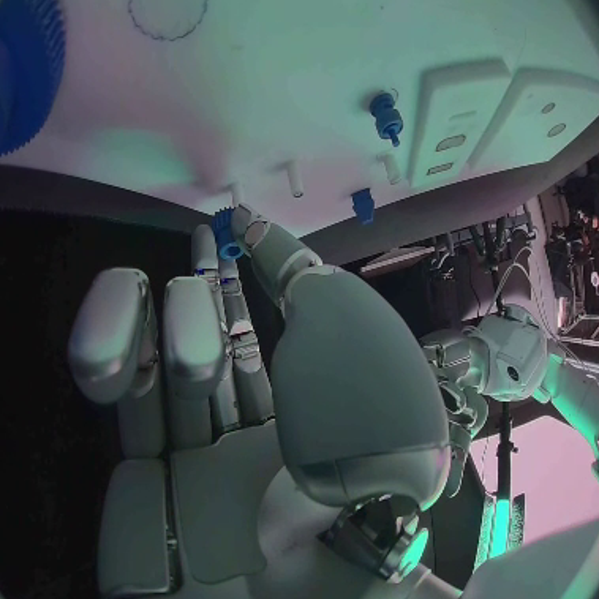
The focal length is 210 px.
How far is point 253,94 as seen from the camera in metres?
0.072

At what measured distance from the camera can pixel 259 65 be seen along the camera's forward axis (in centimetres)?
6.0

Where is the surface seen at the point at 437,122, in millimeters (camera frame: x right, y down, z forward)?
(82, -82, 95)

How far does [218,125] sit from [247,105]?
0.016m

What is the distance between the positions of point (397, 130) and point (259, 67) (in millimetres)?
71

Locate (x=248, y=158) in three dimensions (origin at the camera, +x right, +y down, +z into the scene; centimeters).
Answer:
(-2.9, -6.6, 11.2)

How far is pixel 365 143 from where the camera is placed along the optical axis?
0.399 ft

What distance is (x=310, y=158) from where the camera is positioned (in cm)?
12.8

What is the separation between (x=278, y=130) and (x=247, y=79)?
0.034 m

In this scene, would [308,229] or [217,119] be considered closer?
[217,119]

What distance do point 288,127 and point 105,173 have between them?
9.8 centimetres

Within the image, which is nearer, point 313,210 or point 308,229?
point 313,210

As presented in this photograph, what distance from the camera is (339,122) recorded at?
0.330 feet

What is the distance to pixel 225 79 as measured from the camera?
61 millimetres

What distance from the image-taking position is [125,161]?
7.4cm

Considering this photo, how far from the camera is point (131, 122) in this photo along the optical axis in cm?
5.8

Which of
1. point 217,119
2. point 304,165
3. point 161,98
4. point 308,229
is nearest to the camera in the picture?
point 161,98

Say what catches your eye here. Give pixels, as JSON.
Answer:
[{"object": "blue gear", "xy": [7, 71]}]
